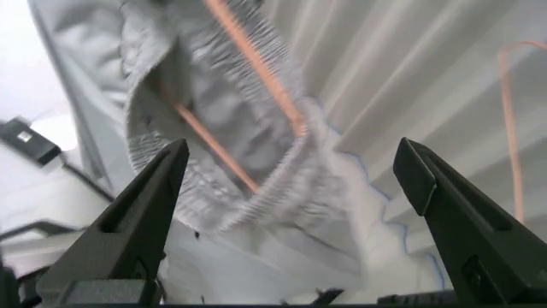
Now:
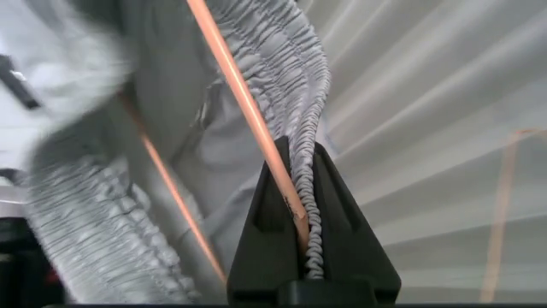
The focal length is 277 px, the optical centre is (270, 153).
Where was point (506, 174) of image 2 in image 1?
[509, 103]
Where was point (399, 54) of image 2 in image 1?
[374, 20]
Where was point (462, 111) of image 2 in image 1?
[450, 55]
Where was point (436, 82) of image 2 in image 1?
[417, 36]
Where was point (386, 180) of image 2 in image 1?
[395, 143]
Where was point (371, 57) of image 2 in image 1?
[348, 31]
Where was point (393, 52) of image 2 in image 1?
[368, 20]
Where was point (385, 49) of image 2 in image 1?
[360, 19]
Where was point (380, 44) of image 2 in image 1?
[354, 16]
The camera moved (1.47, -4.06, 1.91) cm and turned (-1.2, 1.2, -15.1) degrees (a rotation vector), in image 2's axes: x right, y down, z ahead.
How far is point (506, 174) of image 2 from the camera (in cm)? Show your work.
Same point in image 1: (509, 103)
Lens distortion: too large to triangulate
Depth by eye ≈ 80.4 cm
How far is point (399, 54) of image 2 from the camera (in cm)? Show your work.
Same point in image 1: (374, 20)
Lens distortion: small
Without the rotation = (374, 20) rotated by (1.2, -1.2, 15.1) degrees = (400, 45)
Parallax in y = 45 - 54 = -9 px, too small to triangulate
Depth by eye ≈ 110.4 cm
